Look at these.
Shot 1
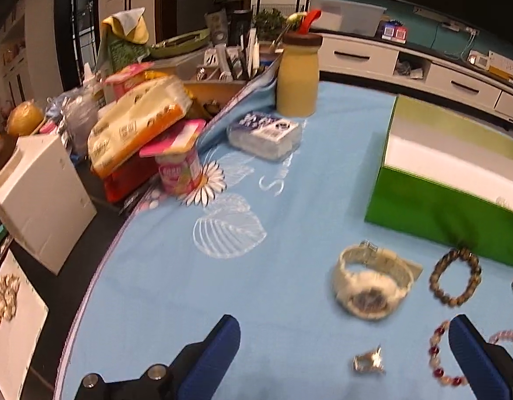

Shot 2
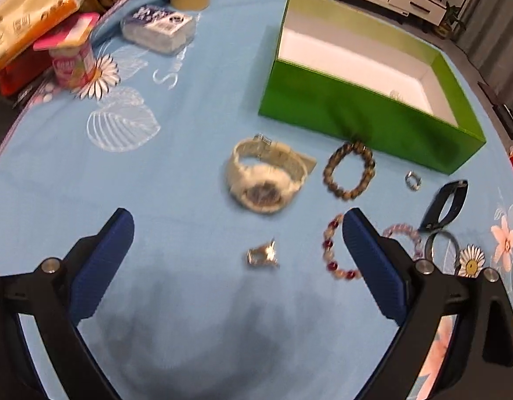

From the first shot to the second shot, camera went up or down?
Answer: down
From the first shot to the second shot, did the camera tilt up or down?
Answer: down
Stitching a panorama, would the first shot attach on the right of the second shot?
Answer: no
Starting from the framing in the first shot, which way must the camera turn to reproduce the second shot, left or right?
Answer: right
